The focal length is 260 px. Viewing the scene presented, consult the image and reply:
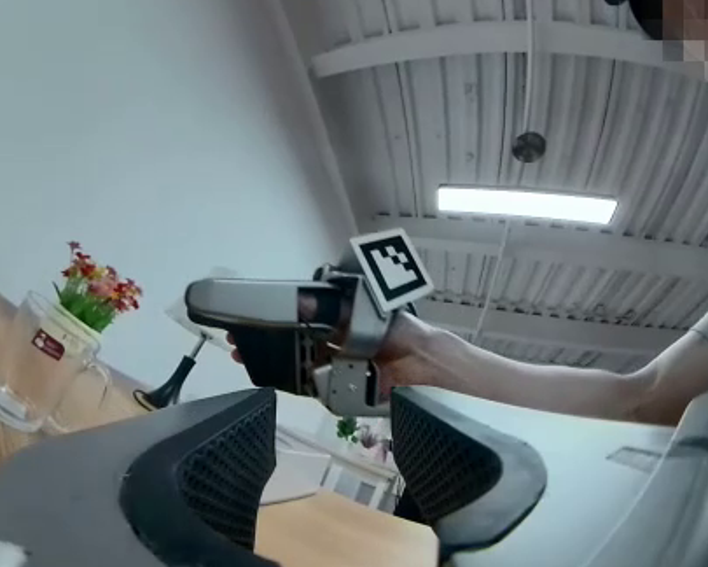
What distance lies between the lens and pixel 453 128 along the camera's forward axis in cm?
175.5

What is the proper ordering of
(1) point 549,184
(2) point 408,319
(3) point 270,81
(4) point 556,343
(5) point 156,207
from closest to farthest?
(2) point 408,319
(5) point 156,207
(3) point 270,81
(1) point 549,184
(4) point 556,343

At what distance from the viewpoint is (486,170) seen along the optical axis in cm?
193.6

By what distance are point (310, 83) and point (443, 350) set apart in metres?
1.889

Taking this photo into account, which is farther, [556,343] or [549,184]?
[556,343]

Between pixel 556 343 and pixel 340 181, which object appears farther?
pixel 556 343

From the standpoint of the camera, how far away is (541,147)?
117.6 centimetres

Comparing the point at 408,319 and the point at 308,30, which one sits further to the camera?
the point at 308,30

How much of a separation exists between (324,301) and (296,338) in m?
0.037

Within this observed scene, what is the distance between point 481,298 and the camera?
126.86 inches

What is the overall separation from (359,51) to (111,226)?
1.675m

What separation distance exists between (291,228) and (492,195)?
1346mm

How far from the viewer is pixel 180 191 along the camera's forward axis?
98.6 cm

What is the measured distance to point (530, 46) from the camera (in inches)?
35.48

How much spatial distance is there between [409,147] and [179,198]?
179.2 cm

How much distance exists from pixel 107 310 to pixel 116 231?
2.246 feet

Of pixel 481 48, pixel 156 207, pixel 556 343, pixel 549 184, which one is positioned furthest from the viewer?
pixel 556 343

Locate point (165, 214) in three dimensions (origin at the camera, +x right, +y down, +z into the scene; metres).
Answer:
(-0.817, -0.282, 0.945)

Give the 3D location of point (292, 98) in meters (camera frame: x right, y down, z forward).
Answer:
(-0.397, -1.243, 1.481)

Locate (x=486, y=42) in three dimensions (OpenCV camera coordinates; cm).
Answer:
(77.2, -127.2, 102.1)

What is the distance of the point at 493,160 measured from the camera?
184.0cm

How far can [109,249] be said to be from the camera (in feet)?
2.492

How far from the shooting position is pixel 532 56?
0.951 metres
